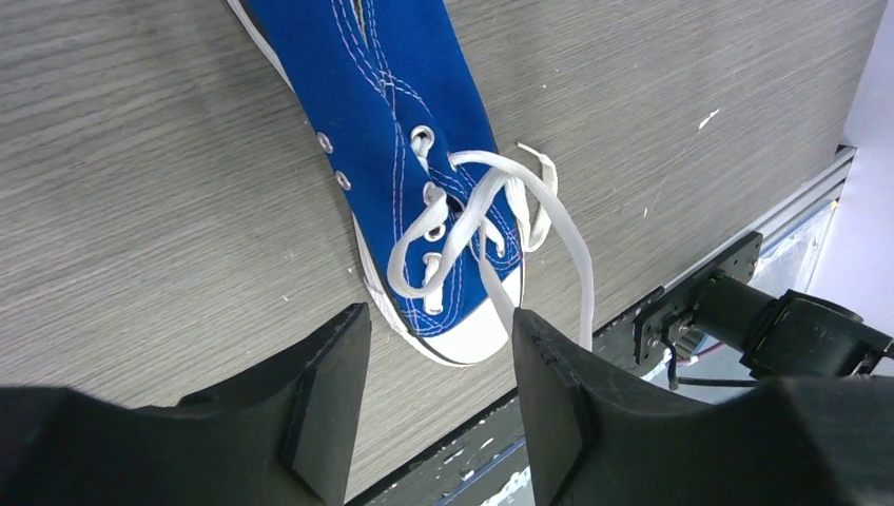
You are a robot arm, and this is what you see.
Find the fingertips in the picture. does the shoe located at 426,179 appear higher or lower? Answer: higher
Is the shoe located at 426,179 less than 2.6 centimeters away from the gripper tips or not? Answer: no
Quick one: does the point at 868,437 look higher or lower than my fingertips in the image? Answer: lower
